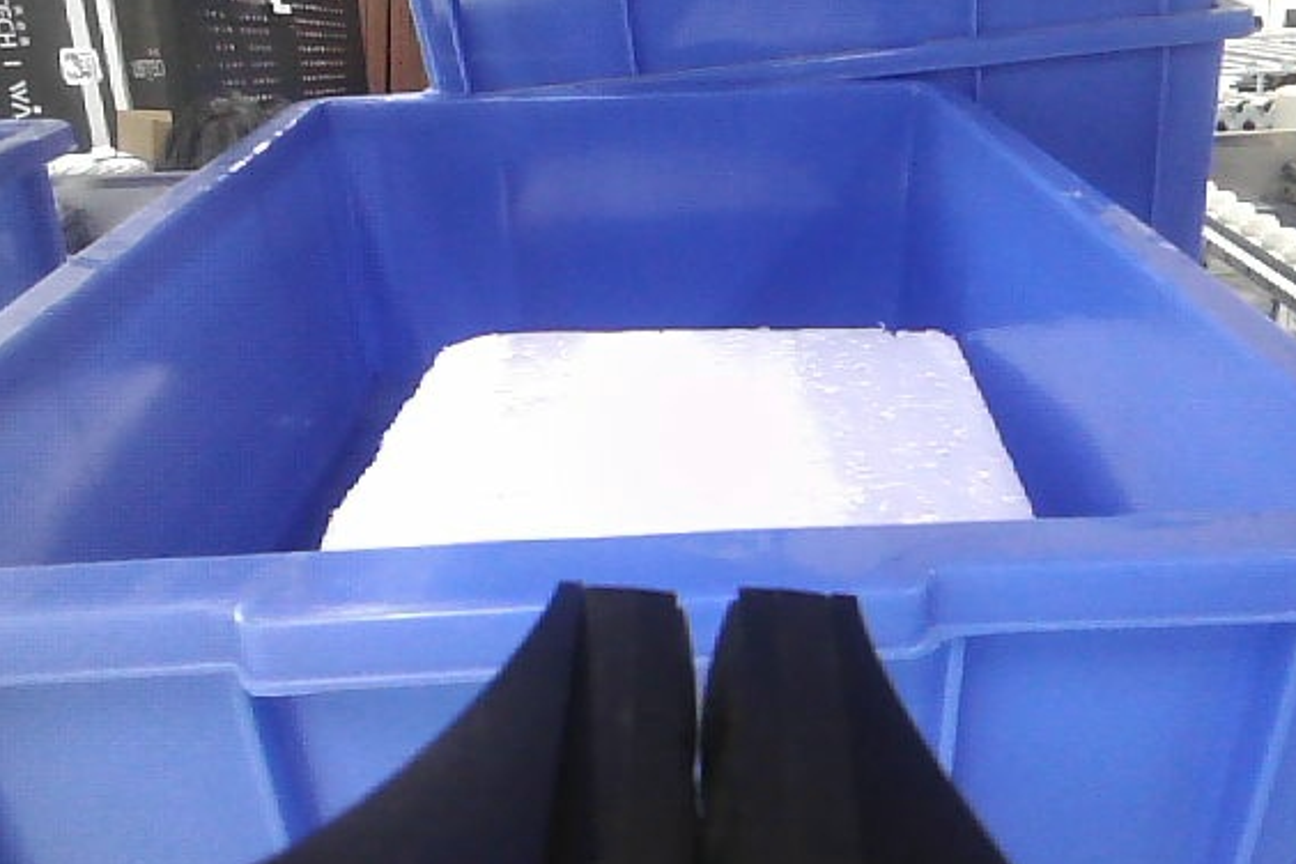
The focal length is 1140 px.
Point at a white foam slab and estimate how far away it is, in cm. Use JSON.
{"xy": [685, 435], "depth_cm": 44.5}
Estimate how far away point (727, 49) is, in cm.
62.6
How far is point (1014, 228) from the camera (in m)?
0.46
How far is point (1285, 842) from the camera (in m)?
0.25
